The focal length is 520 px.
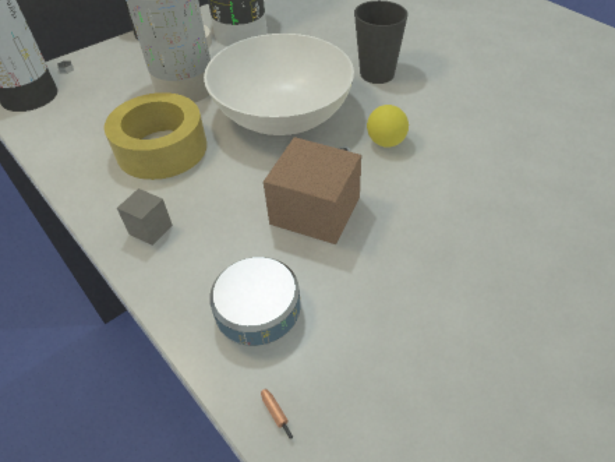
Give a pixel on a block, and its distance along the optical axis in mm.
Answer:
(145, 217), 563 mm

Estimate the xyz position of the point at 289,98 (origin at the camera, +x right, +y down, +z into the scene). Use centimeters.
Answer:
(-2.5, -19.3, 75.3)

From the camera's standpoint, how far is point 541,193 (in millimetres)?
616

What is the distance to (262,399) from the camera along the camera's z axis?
465 mm

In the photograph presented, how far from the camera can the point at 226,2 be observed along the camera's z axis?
31.37 inches

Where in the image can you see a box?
(313, 190)

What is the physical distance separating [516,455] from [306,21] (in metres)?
0.755

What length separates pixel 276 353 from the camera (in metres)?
0.500

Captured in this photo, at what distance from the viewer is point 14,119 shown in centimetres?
75.0

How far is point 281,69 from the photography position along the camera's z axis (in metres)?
0.768

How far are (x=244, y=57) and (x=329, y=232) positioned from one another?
1.086 feet

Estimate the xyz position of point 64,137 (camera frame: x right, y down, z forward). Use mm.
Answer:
(-321, -125, 720)

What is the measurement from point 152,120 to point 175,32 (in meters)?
0.117

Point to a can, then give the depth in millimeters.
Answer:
(255, 300), 497 millimeters

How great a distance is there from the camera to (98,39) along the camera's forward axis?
1025mm

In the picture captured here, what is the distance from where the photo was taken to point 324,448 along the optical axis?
0.442 metres
